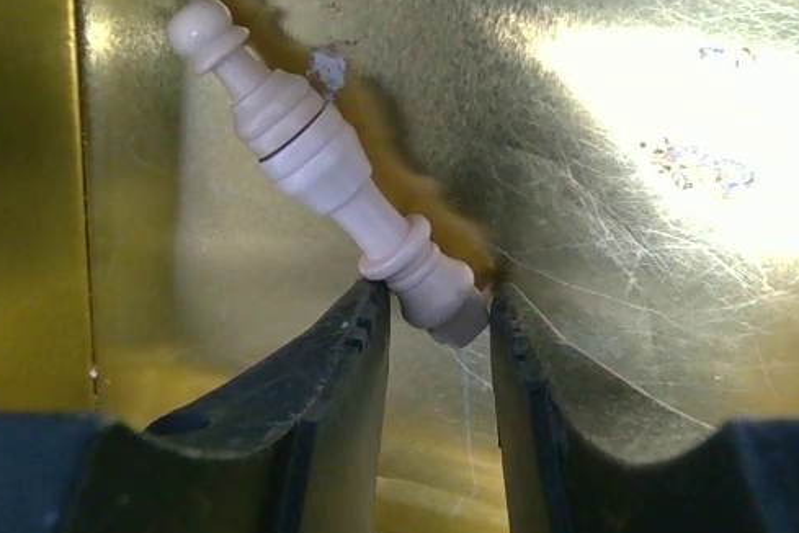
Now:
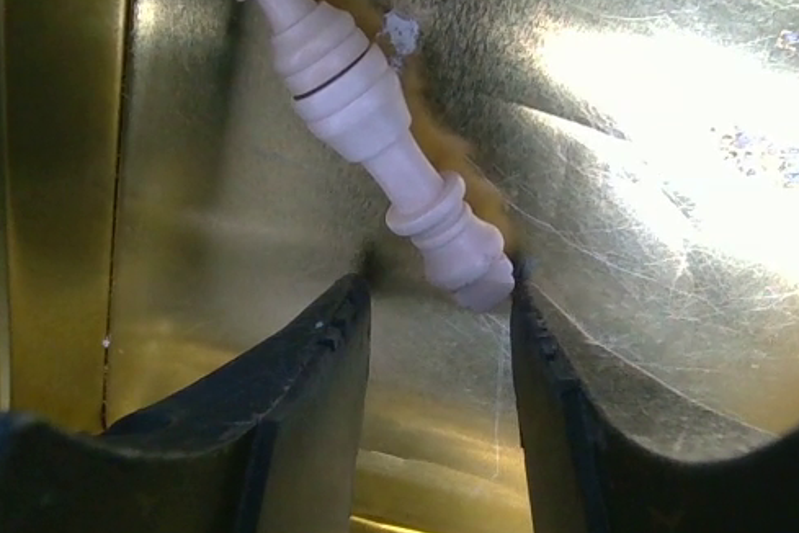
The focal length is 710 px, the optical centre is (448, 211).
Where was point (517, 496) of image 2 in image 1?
[495, 512]
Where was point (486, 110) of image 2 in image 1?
[418, 138]
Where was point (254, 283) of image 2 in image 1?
[222, 313]
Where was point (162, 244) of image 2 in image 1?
[134, 279]
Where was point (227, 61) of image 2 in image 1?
[173, 106]
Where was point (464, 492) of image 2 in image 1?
[444, 510]
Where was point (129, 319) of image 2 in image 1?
[112, 350]
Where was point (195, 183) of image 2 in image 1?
[157, 221]
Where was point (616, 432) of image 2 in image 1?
on the gripper
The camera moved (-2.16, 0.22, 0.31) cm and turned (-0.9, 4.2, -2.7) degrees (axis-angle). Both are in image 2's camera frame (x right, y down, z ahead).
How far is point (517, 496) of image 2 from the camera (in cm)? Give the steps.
Match in image 1: (495, 512)
Lens distortion: small
With the camera's turn undone = (495, 512) rotated by (0.9, -4.2, 2.7) degrees = (429, 499)
Disparity in x = 429 - 517 = -88 px
Pixels from centre = 429 - 448 = -19 px
Depth = (focal length * move right - pixels from centre * move ahead) / disparity = (710 * (-2.16) - (-19) * 0.31) / (-88) = (-1533.6 - (-5.89)) / (-88) = -1527.71 / (-88) = 17.4 cm
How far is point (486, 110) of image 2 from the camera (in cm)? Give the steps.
Match in image 1: (418, 138)
Lens distortion: small
With the camera's turn undone = (418, 138) rotated by (0.9, -4.2, 2.7) degrees = (369, 124)
Disparity in x = 369 - 486 = -117 px
Pixels from centre = 369 - 448 = -79 px
Depth = (focal length * move right - pixels from centre * move ahead) / disparity = (710 * (-2.16) - (-79) * 0.31) / (-117) = (-1533.6 - (-24.49)) / (-117) = -1509.11 / (-117) = 12.9 cm
